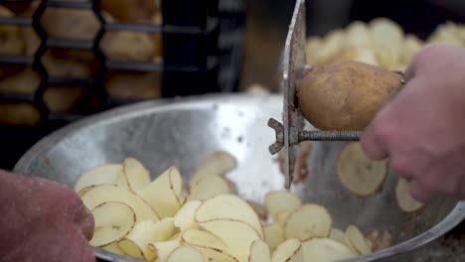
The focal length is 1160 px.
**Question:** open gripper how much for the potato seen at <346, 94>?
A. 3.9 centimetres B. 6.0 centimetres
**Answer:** B

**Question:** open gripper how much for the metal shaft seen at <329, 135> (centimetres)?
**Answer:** 0.7 centimetres

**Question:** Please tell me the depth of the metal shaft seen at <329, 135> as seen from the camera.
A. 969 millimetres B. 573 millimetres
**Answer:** A

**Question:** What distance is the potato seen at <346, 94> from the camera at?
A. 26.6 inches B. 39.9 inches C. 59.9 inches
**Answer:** B

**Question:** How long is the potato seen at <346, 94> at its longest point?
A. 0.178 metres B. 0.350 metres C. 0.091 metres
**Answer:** C

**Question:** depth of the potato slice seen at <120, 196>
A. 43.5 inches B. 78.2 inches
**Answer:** A

